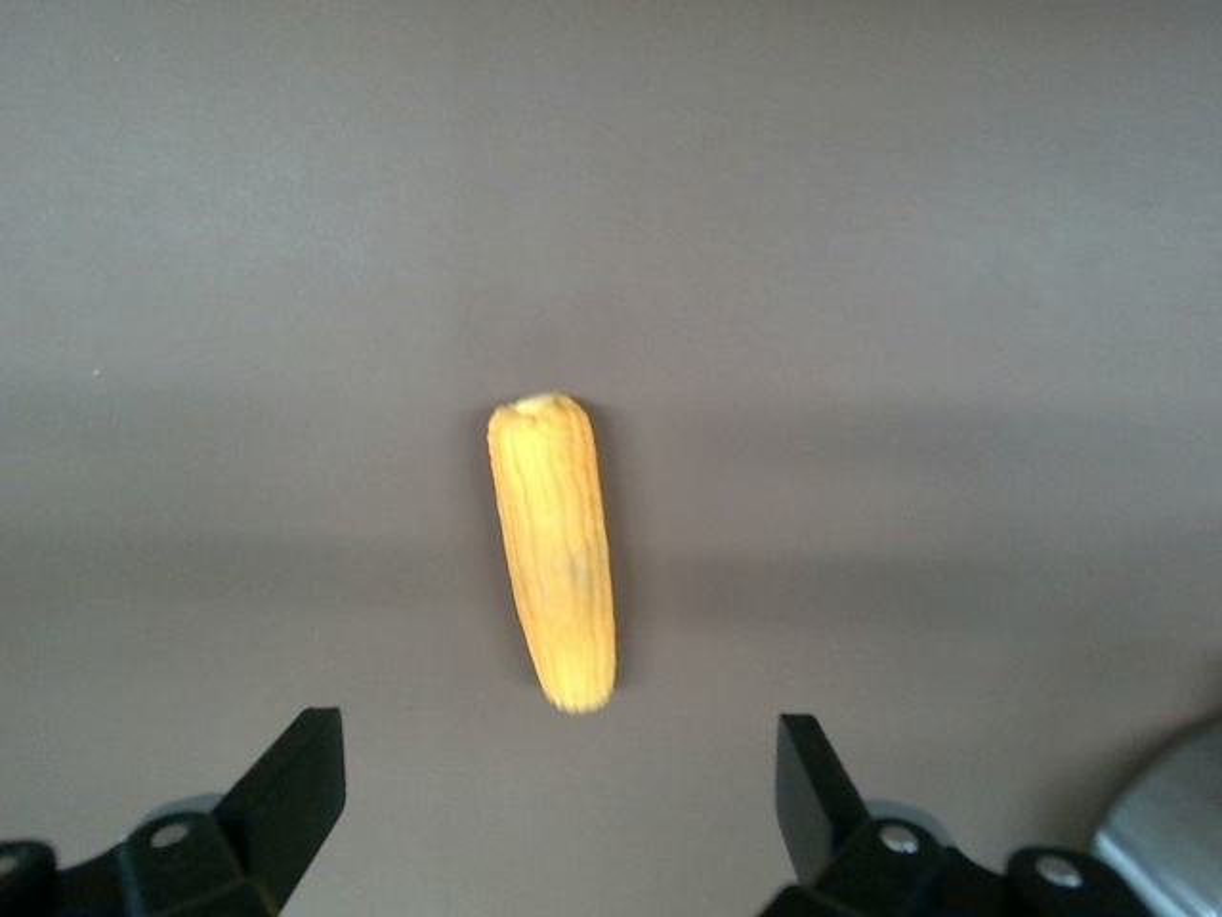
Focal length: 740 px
**Question:** Any idea how wide the corn @ [541, 438] is? I need it in mm. Reply in plain English.
**Answer:** The true width of the corn @ [541, 438] is 48 mm.

**Question:** Can you estimate how long the corn @ [541, 438] is? I need it in mm. Reply in plain English.
**Answer:** Lengthwise, the corn @ [541, 438] comes in at around 158 mm.

